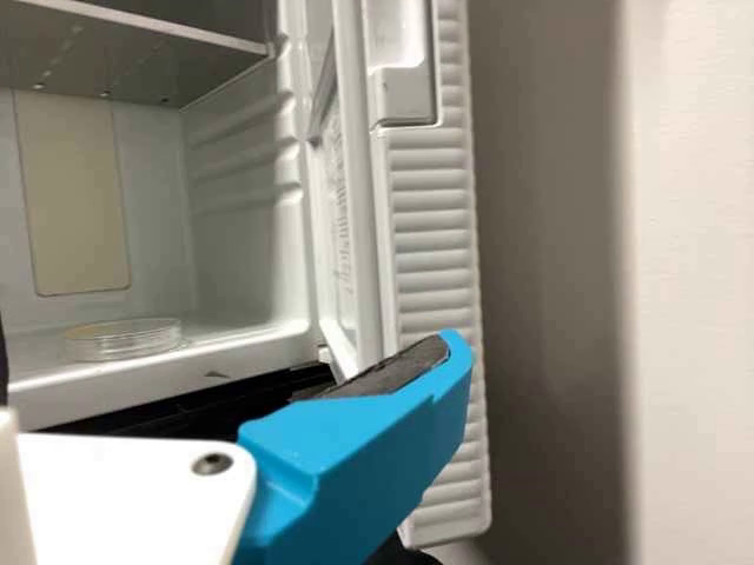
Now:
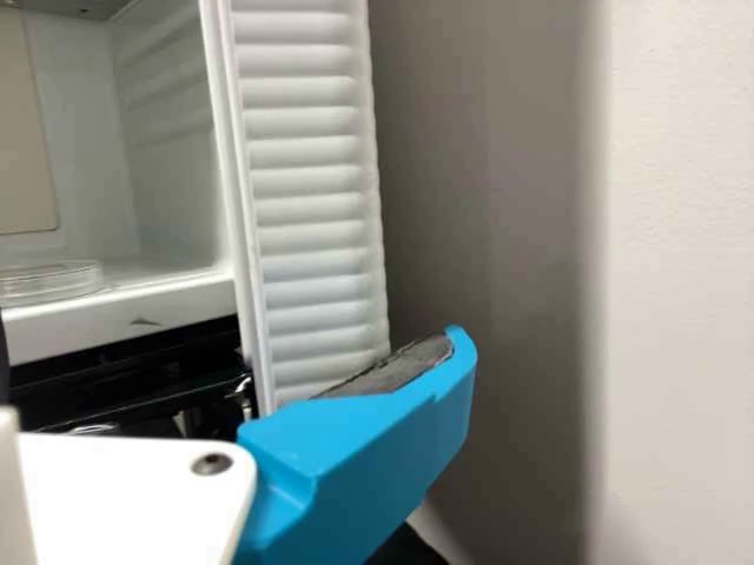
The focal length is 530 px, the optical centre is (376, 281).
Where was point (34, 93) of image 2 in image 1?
[116, 171]
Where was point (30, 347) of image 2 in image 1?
[120, 397]
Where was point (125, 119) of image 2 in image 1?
[192, 192]
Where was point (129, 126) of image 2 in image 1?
[195, 198]
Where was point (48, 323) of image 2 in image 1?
[138, 375]
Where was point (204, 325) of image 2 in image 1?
[265, 378]
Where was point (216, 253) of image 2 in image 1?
[273, 312]
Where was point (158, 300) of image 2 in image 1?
[228, 355]
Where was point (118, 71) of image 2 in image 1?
[189, 151]
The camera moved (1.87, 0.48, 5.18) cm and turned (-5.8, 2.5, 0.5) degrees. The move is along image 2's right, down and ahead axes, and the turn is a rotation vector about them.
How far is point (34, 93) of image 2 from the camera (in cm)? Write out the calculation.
Match in image 1: (116, 171)
Lens distortion: small
Corrected for the turn = (116, 171) rotated by (5.8, -2.5, -0.5) degrees = (78, 113)
Parallax in x = 78 - 34 = 44 px
Pixels from centre = 78 - 376 = -298 px
Depth = (focal length * move right - pixels from centre * move ahead) / parallax = (530 * 1.87 - (-298) * 5.18) / 44 = (991.1 - (-1543.64)) / 44 = 2534.74 / 44 = 57.6 cm
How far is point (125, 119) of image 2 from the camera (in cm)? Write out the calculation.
Match in image 1: (192, 192)
Lens distortion: small
Corrected for the turn = (192, 192) rotated by (5.8, -2.5, -0.5) degrees = (160, 135)
Parallax in x = 160 - 125 = 35 px
Pixels from centre = 160 - 376 = -216 px
Depth = (focal length * move right - pixels from centre * move ahead) / parallax = (530 * 1.87 - (-216) * 5.18) / 35 = (991.1 - (-1118.88)) / 35 = 2109.98 / 35 = 60.3 cm
